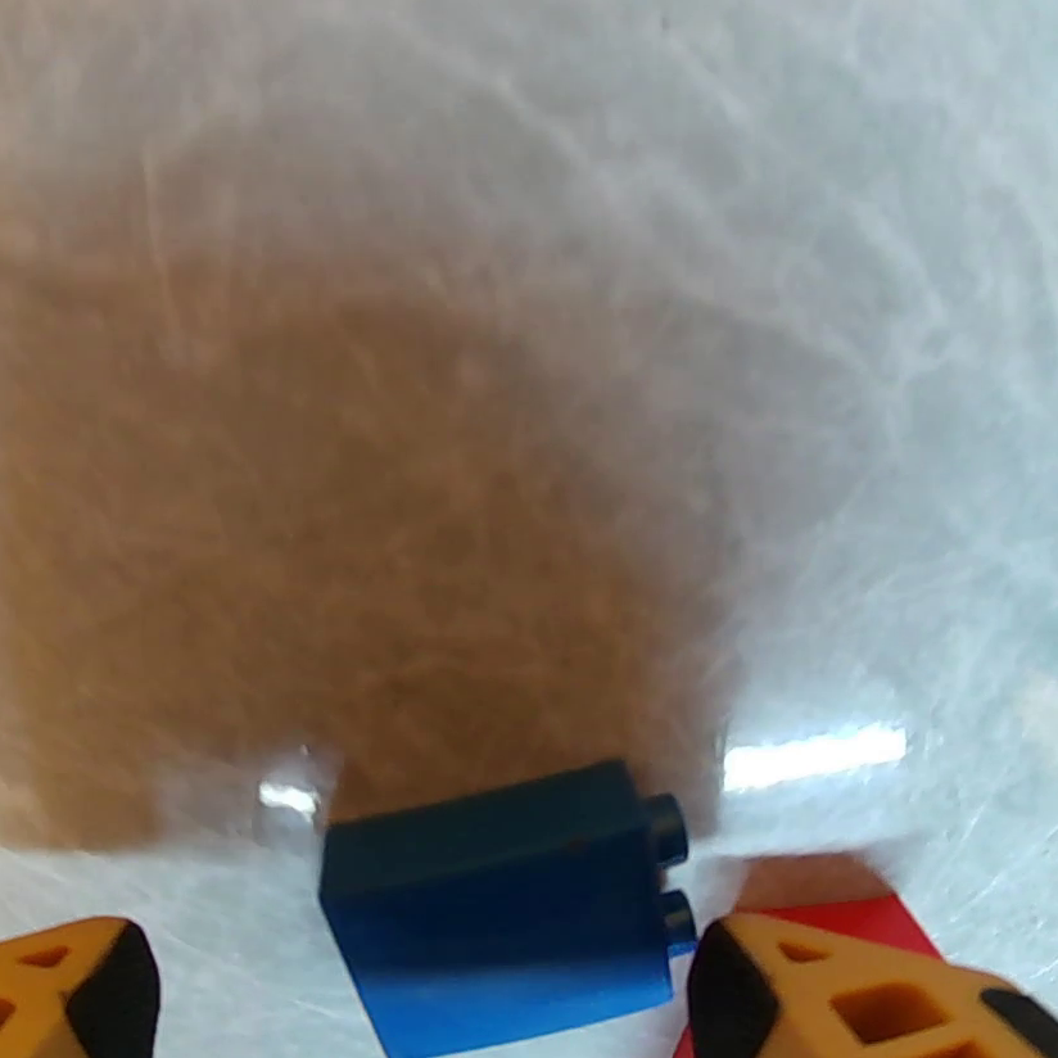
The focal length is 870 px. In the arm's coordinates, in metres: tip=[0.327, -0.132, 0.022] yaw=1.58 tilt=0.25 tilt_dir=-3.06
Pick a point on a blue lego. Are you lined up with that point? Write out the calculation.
Blue lego: at (516, 910)
Going straight down, the gripper lands at: (357, 924)
Offset right in the image ≈ 0.018 m
Offset up in the image ≈ 0.003 m
Image right, in the arm's axes = (cos(yaw), sin(yaw)) = (cos(1.58), sin(1.58)) = (-0.009, 1.000)
Image up, in the arm's axes = (-sin(yaw), cos(yaw)) = (-1.000, -0.009)
Move = offset right * image right + offset up * image up = 0.018 * (-0.009, 1.000) + 0.003 * (-1.000, -0.009) = (-0.003, 0.018) m
Goal = tip + move = (0.327, -0.132) + (-0.003, 0.018) = (0.324, -0.114) m
Distance to move = sqrt((-0.003)^2 + 0.018^2) = 0.018 m
Lined up (within 0.02 m)? 0.018 < 0.02, so yes
